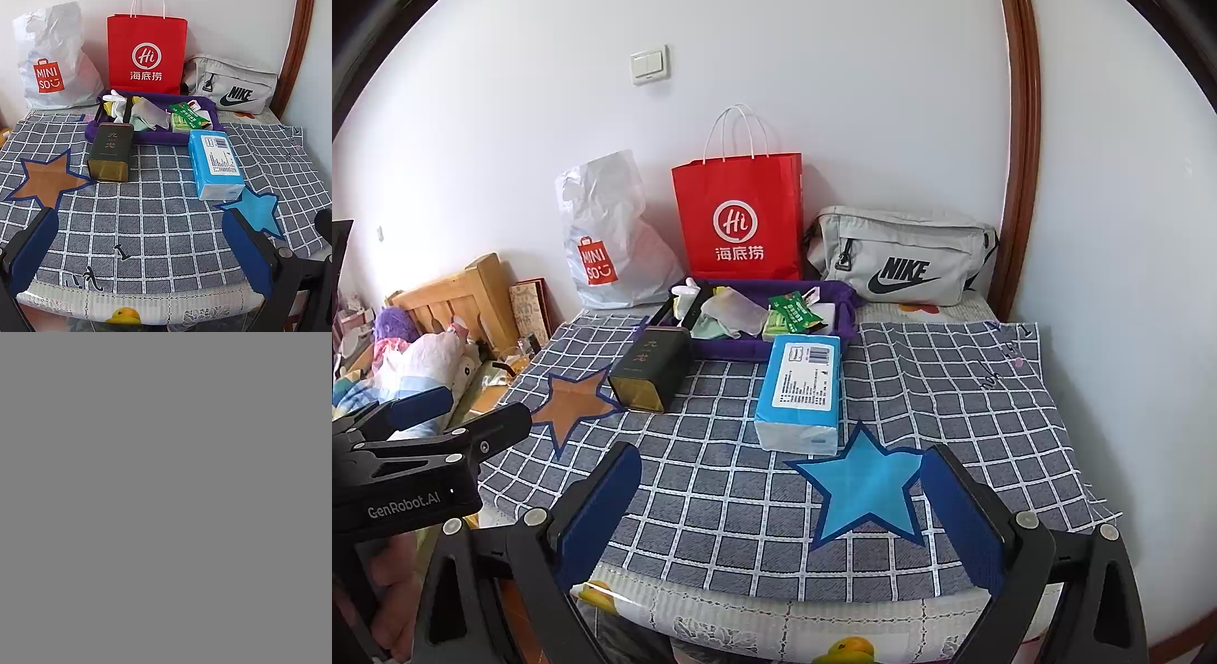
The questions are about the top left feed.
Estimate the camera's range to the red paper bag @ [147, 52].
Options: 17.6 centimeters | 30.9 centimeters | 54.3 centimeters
54.3 centimeters
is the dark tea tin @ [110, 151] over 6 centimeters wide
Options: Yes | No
Yes
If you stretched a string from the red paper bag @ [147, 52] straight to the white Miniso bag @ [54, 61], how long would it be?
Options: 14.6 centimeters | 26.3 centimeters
26.3 centimeters
